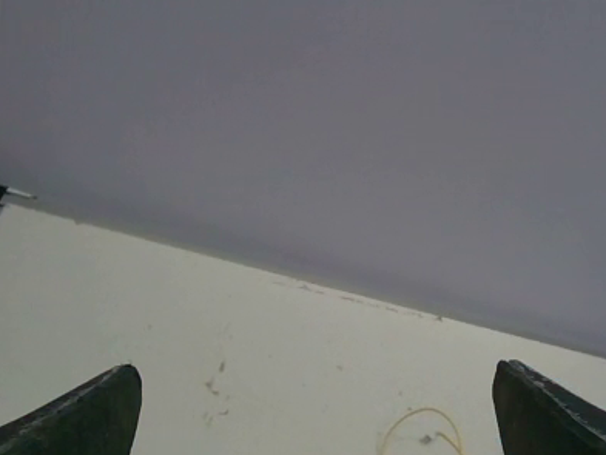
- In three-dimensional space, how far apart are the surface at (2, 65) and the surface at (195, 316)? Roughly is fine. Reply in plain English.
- It comes to 15 inches.
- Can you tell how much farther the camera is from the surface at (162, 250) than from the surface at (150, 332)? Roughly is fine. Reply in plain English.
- The gap is 5 inches.
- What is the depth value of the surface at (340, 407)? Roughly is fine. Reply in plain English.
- The depth is 29 inches.
